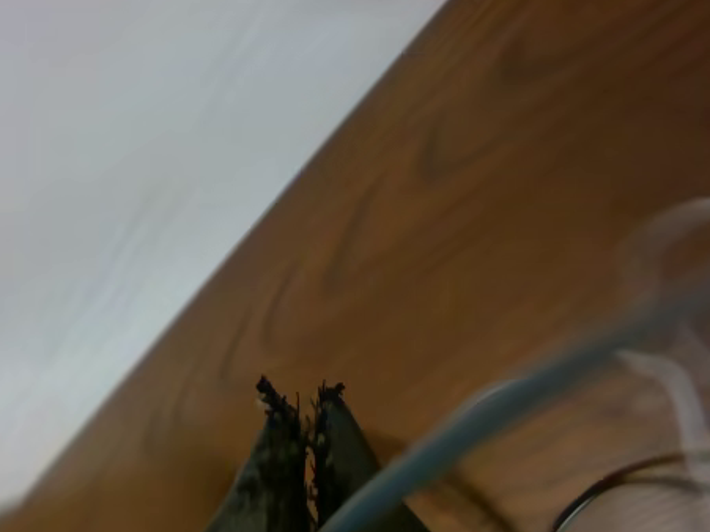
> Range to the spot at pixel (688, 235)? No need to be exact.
0.33 metres.
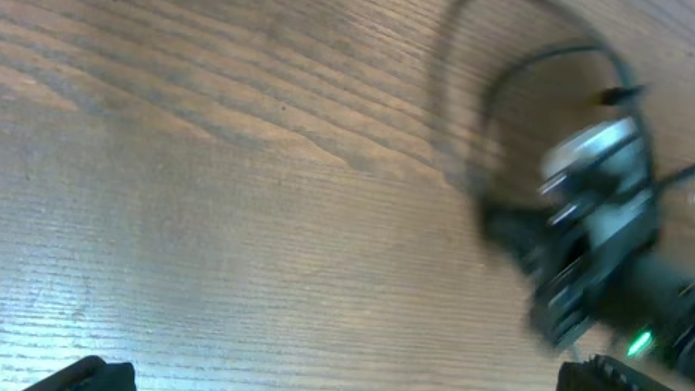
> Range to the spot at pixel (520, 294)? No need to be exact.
0.40 metres.
